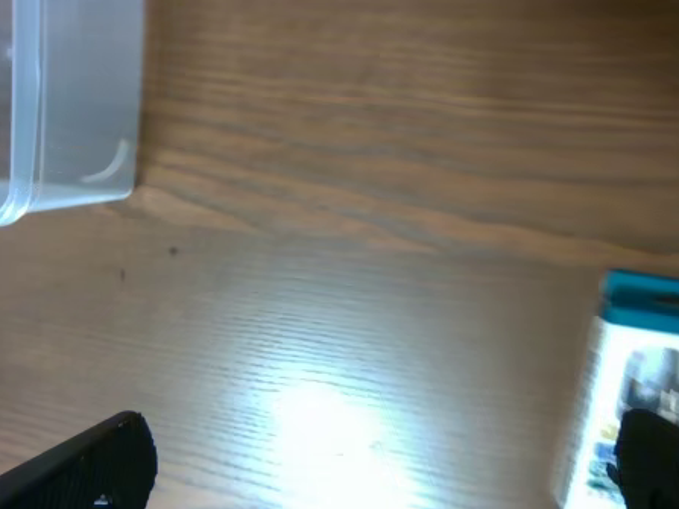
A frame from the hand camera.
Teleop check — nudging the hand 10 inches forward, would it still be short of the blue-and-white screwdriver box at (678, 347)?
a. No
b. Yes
a. No
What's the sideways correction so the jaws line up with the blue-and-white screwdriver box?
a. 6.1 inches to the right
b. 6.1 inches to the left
a. 6.1 inches to the right
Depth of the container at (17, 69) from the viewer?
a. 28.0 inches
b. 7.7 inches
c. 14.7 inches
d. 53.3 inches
b. 7.7 inches
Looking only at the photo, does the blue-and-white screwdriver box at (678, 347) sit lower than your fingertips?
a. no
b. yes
a. no
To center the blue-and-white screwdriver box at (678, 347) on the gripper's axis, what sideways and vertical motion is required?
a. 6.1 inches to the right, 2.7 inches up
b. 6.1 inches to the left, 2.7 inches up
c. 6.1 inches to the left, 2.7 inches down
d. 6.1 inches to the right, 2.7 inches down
d. 6.1 inches to the right, 2.7 inches down
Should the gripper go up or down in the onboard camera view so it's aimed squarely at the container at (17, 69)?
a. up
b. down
a. up
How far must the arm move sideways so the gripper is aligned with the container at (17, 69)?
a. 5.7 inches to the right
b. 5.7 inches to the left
b. 5.7 inches to the left
